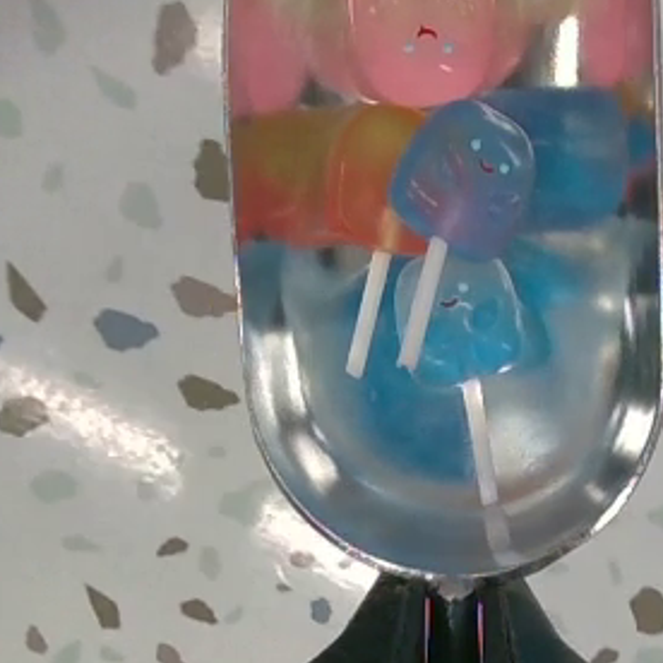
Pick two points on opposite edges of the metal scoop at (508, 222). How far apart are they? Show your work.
Real span ≈ 5.6 cm
Edges: (238, 232), (659, 217)
Span in the image = √((659 - 238)² + (232 - 217)²) = 421 px
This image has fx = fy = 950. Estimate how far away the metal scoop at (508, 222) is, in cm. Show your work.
Distance = focal length × real span / span in the image = 950 × 5.6 / 421 = 12.6 cm
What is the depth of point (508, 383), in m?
0.125
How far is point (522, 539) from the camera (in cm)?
12.6
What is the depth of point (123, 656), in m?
0.324
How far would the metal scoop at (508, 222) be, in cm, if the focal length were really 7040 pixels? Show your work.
Distance = focal length × real span / span in the image = 7040 × 5.6 / 421 = 93.6 cm
